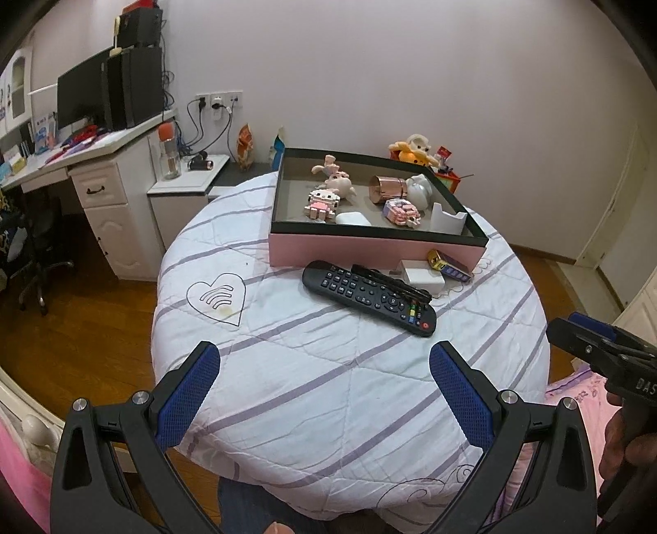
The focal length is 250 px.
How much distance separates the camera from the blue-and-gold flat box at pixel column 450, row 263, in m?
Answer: 0.285 meters.
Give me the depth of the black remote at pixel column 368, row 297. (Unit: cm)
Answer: It's 25.7 centimeters away.
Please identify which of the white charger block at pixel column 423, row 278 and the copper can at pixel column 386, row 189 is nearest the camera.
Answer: Looks like the white charger block.
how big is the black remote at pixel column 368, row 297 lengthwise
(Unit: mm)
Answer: Estimated 153 millimeters.
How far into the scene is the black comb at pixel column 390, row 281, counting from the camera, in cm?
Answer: Maybe 27.1 centimeters.
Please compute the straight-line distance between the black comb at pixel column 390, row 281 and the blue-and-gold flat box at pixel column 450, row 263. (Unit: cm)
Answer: They're about 8.7 centimeters apart.
